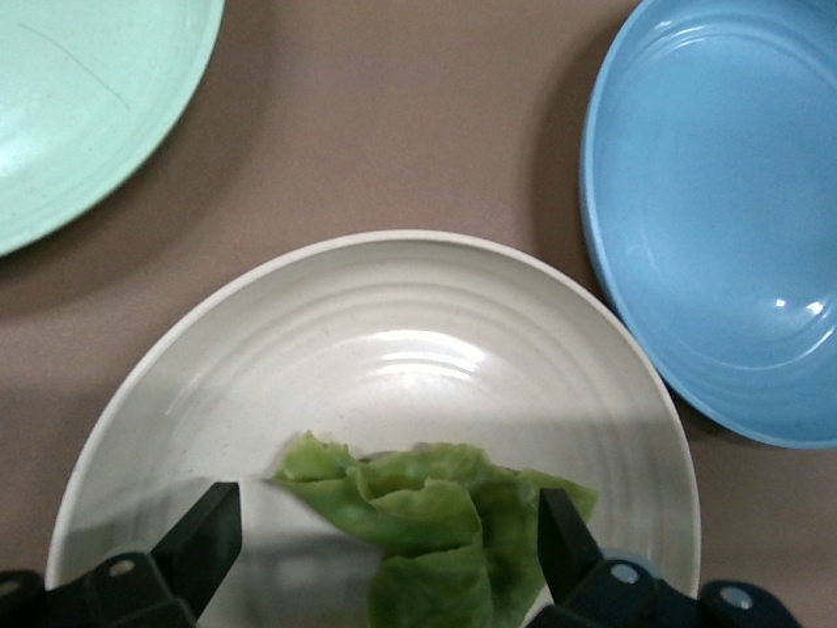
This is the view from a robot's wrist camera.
Taken left-right from the claw, the blue plate at [710, 147] is located 13.4 centimetres right.
Moving straight along its axis, the tool tip reaches the level of the blue plate at [710, 147] after 6.4 centimetres.
You point straight at the mint-green plate at [100, 75] after moving 8.8 centimetres left and 13.7 centimetres up.
In the gripper frame, the blue plate at [710, 147]'s up/down displacement from the approach line is 13.1 centimetres up.
